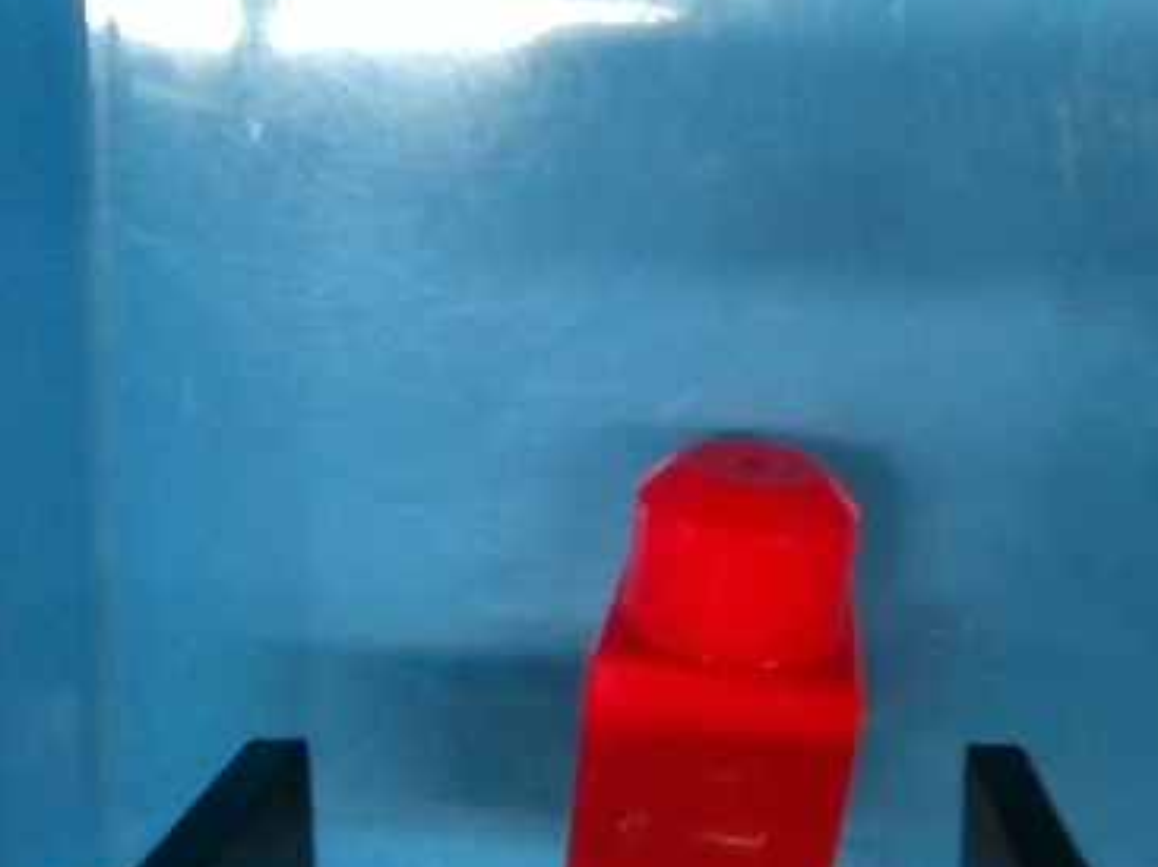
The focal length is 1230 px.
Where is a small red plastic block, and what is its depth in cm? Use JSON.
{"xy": [716, 716], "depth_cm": 13.7}
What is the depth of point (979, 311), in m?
0.154
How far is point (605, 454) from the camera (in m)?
0.161
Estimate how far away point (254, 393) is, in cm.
16.1
